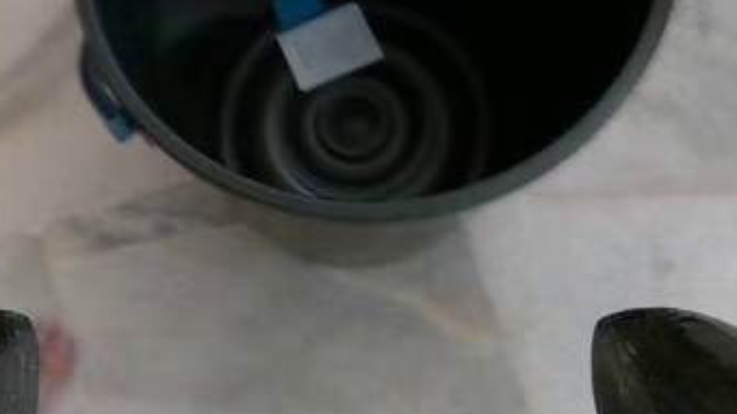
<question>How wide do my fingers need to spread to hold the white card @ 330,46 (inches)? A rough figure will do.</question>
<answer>2 in</answer>
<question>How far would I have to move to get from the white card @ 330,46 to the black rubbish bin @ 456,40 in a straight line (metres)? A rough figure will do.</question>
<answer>0.10 m</answer>
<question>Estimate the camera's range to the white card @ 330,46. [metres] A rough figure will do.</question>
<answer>0.69 m</answer>
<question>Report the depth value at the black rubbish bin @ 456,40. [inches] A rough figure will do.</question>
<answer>26 in</answer>
